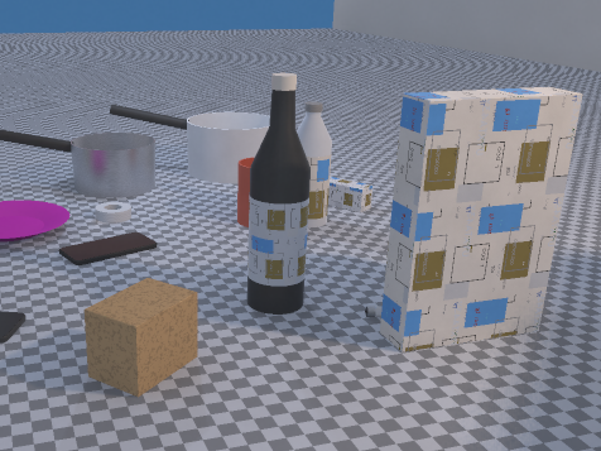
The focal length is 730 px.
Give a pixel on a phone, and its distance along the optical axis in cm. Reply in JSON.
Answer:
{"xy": [107, 248], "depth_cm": 111.9}

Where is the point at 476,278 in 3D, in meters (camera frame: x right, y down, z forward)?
(0.203, 0.062, 0.878)

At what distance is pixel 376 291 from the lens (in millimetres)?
1037

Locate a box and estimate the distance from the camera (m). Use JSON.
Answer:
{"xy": [475, 212], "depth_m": 0.846}

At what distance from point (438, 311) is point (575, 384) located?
0.161 meters

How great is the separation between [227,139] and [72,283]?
585 mm

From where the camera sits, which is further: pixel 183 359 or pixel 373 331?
pixel 373 331

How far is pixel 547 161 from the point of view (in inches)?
33.97

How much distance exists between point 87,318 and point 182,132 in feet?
4.323

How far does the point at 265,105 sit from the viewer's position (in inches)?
96.69

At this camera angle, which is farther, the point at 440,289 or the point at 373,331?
the point at 373,331

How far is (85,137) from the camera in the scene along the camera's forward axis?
4.872 ft

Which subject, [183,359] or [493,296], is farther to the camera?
[493,296]

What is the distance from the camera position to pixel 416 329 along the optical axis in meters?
0.867

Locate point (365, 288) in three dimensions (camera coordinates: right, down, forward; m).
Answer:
(0.090, 0.089, 1.044)

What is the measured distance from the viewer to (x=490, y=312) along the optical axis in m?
0.904

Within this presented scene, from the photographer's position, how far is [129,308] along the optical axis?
0.751 metres

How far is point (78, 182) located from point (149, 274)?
453 mm

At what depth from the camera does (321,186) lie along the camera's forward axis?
126.7 cm
